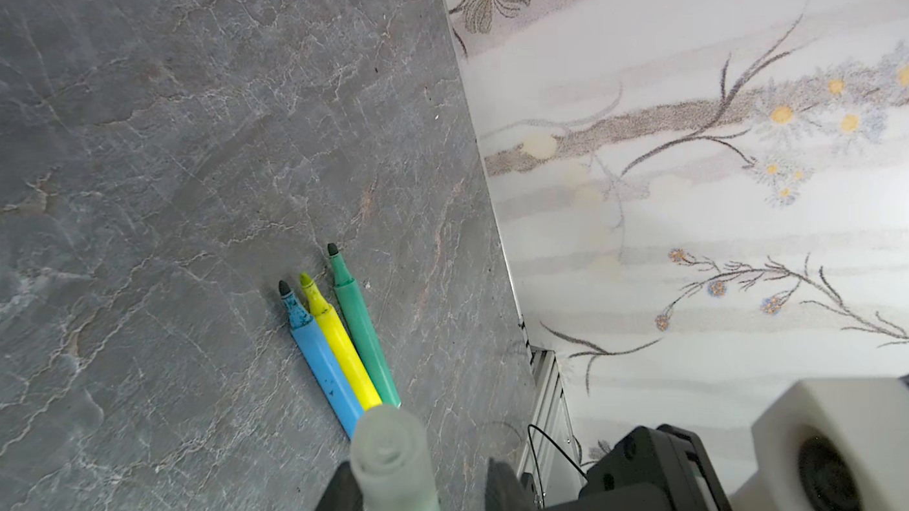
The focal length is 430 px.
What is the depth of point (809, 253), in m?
0.52
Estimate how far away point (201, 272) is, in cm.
20.5
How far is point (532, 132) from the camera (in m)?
0.59
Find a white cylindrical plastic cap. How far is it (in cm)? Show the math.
Location: (385, 420)
Edge pixels: (359, 484), (433, 471)
Size in pixels = √((433 - 359)² + (484 - 471)²) = 75 px
Actual size ≈ 1.5 cm
Depth = focal length · actual size / size in pixels = 430 · 1.5 / 75 = 8.6 cm
